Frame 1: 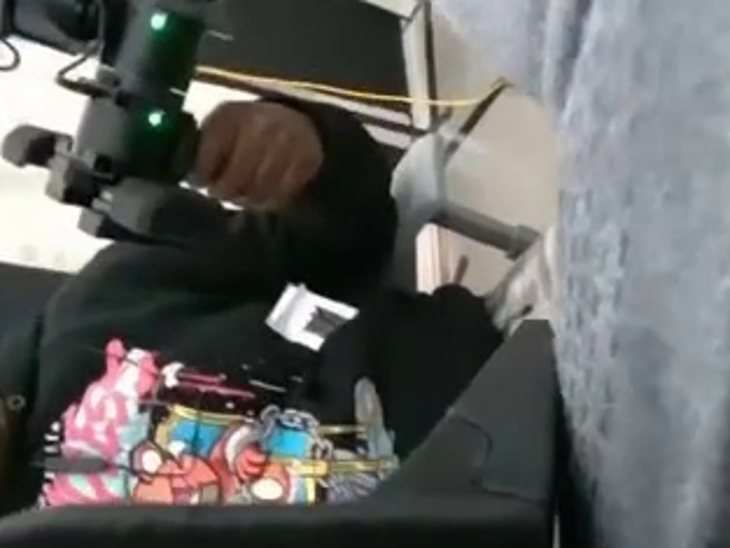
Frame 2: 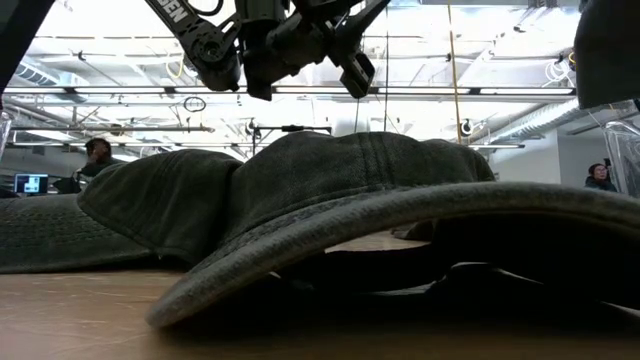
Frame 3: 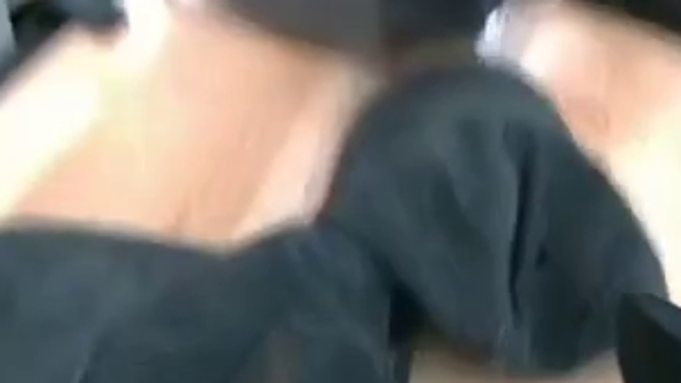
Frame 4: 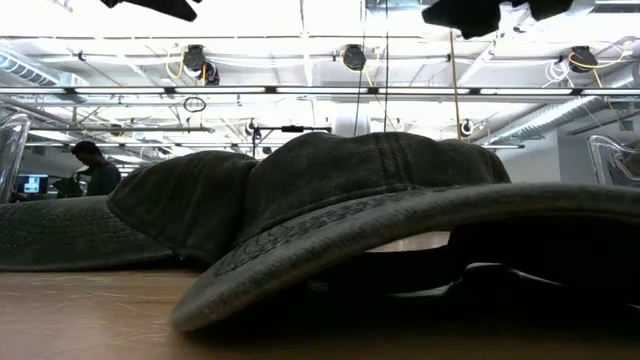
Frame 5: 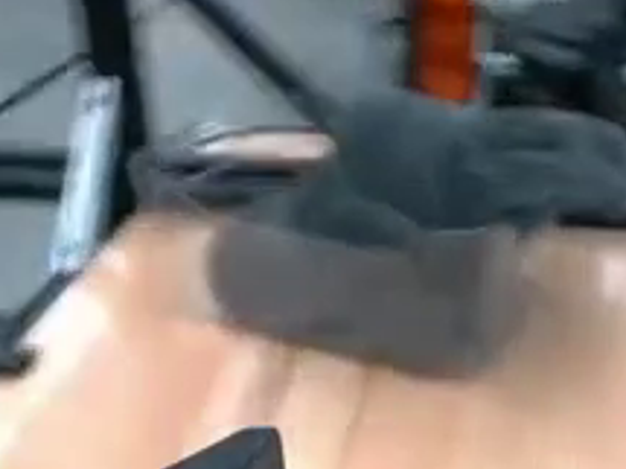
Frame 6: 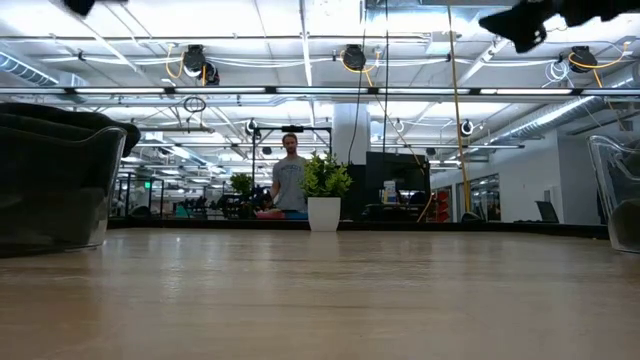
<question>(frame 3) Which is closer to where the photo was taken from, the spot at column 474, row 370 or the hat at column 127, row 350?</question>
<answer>The hat at column 127, row 350</answer>
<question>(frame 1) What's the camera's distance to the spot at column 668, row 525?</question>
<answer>5.9 cm</answer>
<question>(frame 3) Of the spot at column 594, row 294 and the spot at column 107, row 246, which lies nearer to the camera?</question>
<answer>The spot at column 107, row 246</answer>
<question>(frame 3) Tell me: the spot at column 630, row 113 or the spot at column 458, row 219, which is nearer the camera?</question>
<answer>The spot at column 458, row 219</answer>
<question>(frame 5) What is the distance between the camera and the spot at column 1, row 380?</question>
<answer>61.3 cm</answer>
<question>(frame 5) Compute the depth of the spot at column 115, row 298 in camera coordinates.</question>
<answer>69.8 cm</answer>
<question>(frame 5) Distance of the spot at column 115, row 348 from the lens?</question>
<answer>63.8 cm</answer>
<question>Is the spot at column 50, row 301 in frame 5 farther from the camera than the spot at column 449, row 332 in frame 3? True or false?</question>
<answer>True</answer>
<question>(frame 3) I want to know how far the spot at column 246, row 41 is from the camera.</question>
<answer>46.4 cm</answer>
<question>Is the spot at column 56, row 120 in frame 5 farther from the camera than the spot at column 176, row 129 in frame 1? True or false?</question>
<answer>True</answer>
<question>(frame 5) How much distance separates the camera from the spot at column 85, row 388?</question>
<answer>59.8 cm</answer>
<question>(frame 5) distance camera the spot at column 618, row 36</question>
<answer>69.0 cm</answer>
